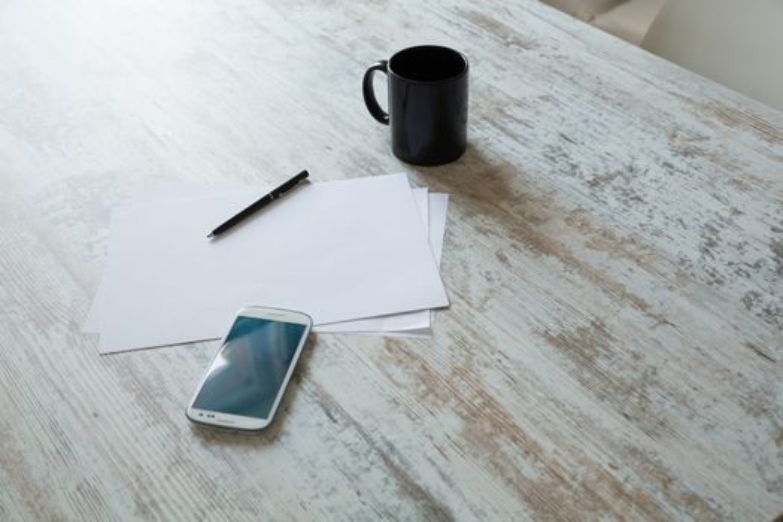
Please work out how wide the white smartphone at column 251, row 369 is. -> about 2.4 inches
For my lab report, what is the width of the black ceramic mug at column 424, row 103? -> about 3.7 inches
Check the length of the white paper sheet at column 372, row 324. -> about 11.1 inches
how long is the stack of white paper at column 273, row 261 -> about 11.8 inches
Tell me which of the white smartphone at column 251, row 369 and the black pen at column 260, row 203 sits nearer to the lens. -> the white smartphone
